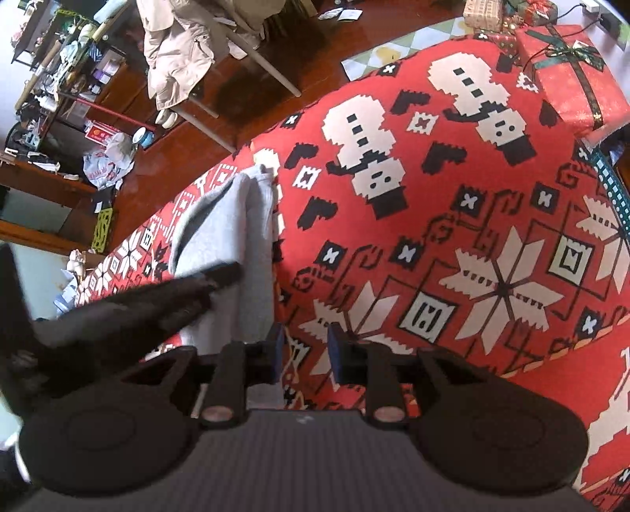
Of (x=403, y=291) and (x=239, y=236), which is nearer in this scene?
(x=403, y=291)

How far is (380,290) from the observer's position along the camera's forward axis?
236 mm

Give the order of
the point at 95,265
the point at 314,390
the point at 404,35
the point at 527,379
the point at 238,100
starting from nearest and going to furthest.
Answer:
the point at 527,379 < the point at 314,390 < the point at 404,35 < the point at 238,100 < the point at 95,265

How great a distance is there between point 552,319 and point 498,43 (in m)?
0.28

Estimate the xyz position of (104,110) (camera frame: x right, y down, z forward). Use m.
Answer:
(-1.217, -0.900, 1.294)

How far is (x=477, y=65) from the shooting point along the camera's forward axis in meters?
0.21

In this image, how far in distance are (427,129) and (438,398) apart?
24.8 cm

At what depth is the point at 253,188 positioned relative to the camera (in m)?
0.31

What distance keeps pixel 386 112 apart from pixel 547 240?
0.630ft

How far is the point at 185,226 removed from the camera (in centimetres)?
31.4

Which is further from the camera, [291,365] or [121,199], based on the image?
[121,199]

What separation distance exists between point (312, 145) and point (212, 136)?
35.06 inches

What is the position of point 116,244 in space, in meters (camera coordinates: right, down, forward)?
(-1.208, -0.101, 1.597)

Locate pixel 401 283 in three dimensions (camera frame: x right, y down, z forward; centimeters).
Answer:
(7.5, 1.8, 22.8)

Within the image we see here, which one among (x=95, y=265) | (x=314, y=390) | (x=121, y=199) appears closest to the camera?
(x=314, y=390)

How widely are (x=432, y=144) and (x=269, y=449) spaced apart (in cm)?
26.1

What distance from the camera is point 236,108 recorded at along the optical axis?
1221 millimetres

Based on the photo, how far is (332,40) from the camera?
1.00m

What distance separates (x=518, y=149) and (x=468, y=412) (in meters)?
0.24

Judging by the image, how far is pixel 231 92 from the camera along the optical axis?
50.55 inches

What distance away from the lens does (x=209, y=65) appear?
709mm

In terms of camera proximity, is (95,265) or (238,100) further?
(95,265)

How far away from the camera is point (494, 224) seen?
0.644ft
